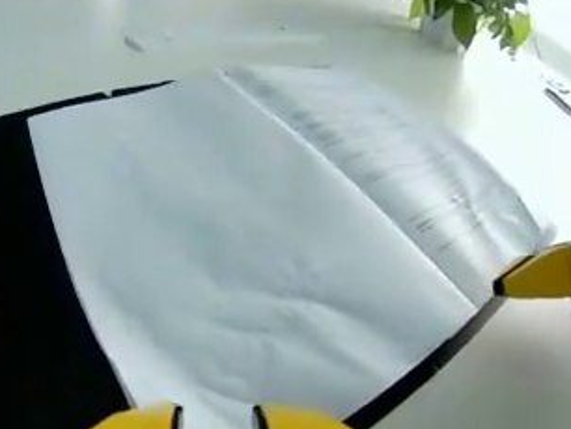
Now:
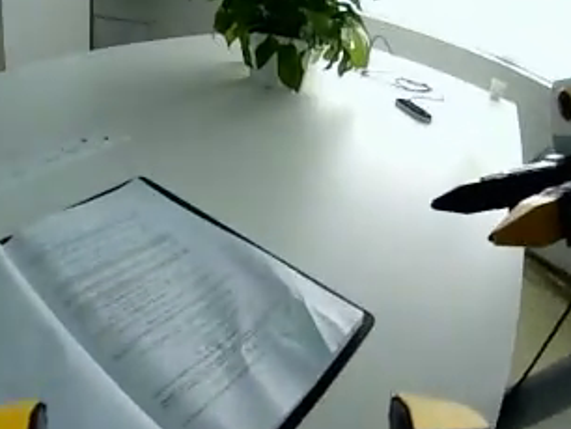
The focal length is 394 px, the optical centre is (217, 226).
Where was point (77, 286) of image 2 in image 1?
[317, 118]
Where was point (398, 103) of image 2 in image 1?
[546, 92]
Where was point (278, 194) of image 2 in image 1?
[469, 116]
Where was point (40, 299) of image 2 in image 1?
[277, 119]
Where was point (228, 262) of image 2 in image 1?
[446, 143]
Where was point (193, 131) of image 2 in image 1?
[383, 49]
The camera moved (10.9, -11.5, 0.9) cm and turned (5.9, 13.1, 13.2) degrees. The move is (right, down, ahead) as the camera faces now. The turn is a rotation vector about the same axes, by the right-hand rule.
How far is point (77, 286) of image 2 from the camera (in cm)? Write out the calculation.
Match in image 1: (317, 118)
Lens distortion: too large to triangulate
Depth ~ 31.5 cm
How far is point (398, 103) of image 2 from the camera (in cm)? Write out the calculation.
Match in image 1: (546, 92)
Lens distortion: too large to triangulate
Depth ~ 88.5 cm
